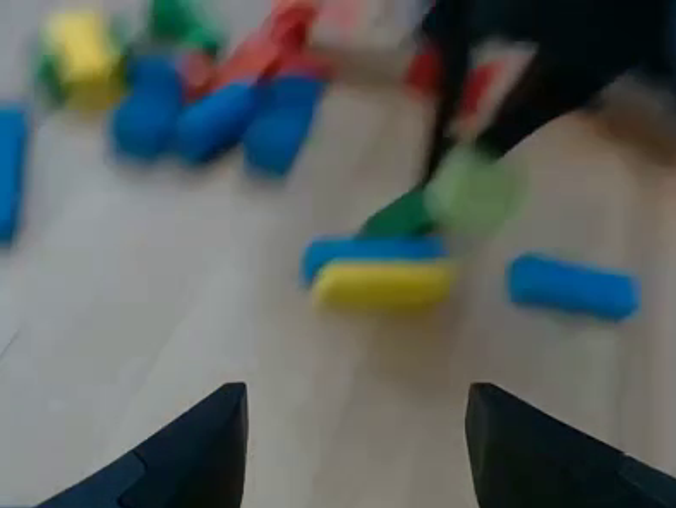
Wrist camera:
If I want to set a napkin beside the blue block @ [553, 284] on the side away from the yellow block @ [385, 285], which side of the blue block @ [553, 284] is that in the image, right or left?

Right

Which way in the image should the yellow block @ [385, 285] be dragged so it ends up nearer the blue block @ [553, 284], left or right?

Right

